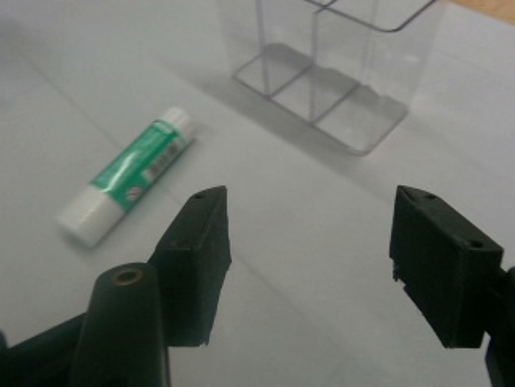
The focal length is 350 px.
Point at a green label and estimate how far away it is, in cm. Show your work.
Pixel: (131, 173)
Opposite edges: (110, 195), (175, 130)
Apparent span = sqrt((175 - 110)**2 + (195 - 130)**2) = 92 px
Actual span ~ 5.3 cm
Depth = focal length * actual span / apparent span = 350 * 5.3 / 92 = 20.2 cm
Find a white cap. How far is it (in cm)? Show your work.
Pixel: (90, 213)
Opposite edges: (72, 234), (108, 198)
Apparent span = sqrt((108 - 72)**2 + (234 - 198)**2) = 51 px
Actual span ~ 2.5 cm
Depth = focal length * actual span / apparent span = 350 * 2.5 / 51 = 17.2 cm
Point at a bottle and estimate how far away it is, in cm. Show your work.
Pixel: (115, 189)
Opposite edges: (71, 234), (189, 116)
Apparent span = sqrt((189 - 71)**2 + (234 - 116)**2) = 167 px
Actual span ~ 9.4 cm
Depth = focal length * actual span / apparent span = 350 * 9.4 / 167 = 19.7 cm
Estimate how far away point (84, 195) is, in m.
0.186
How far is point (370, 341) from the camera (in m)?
0.163
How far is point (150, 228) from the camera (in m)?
0.203
